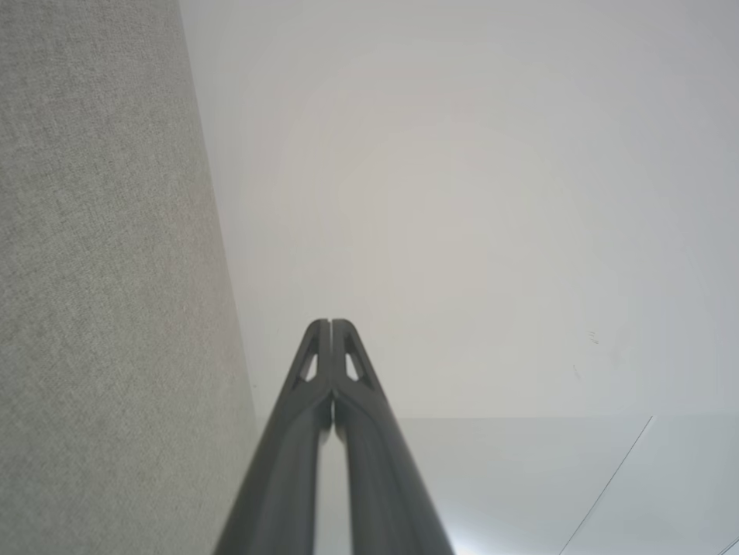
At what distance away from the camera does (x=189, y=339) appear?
0.292 meters

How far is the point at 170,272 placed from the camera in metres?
0.263

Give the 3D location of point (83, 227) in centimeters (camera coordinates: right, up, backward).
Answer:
(-14.5, 2.5, -17.7)

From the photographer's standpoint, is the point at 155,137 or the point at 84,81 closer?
the point at 84,81

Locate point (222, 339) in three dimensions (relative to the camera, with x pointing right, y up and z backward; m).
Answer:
(-0.149, -0.063, -0.373)

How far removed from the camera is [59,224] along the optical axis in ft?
0.529

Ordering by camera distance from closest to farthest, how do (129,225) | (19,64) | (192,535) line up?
(19,64) < (129,225) < (192,535)

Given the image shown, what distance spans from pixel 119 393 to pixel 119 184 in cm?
12.0

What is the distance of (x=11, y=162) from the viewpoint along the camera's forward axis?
0.136 metres

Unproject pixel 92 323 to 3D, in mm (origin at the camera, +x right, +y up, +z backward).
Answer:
(-144, -24, -185)

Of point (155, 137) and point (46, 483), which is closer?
point (46, 483)

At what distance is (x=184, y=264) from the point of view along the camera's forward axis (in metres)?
0.284

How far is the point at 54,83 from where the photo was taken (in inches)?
6.15

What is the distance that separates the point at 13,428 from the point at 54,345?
0.120 ft

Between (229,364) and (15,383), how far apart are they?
26.1 cm

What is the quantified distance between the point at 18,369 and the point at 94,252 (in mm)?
67

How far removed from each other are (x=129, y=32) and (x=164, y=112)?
5.5 cm

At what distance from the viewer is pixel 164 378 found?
0.253m

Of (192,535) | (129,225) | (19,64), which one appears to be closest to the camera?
(19,64)

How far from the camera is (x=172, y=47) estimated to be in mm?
275

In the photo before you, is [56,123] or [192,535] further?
[192,535]

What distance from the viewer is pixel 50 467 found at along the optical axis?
15.8 cm

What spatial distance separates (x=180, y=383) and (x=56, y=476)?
0.115m
